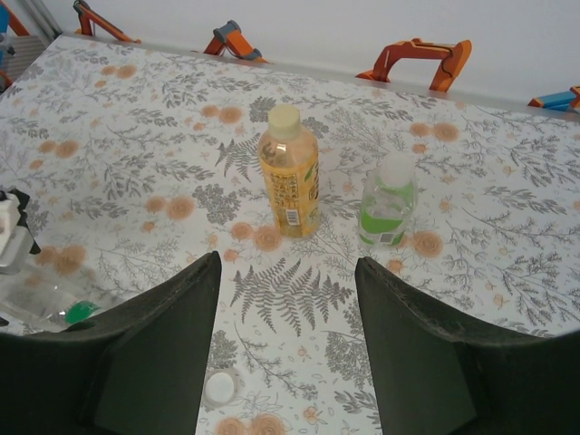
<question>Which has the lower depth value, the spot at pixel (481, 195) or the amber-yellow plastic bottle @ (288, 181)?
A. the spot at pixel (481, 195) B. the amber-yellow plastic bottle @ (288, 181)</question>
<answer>B</answer>
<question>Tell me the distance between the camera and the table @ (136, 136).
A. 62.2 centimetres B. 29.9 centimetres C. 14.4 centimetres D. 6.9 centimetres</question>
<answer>A</answer>
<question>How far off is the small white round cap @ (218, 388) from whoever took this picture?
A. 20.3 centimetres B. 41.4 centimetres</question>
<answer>B</answer>
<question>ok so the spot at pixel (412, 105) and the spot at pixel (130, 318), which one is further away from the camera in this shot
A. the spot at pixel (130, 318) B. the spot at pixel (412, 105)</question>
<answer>B</answer>
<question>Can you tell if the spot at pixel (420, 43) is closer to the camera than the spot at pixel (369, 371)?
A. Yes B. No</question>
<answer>B</answer>
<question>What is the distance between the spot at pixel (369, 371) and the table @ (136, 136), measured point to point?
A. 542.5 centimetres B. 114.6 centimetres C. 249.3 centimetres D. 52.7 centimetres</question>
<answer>D</answer>
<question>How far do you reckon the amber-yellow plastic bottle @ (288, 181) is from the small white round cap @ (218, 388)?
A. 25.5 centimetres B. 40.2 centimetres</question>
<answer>A</answer>
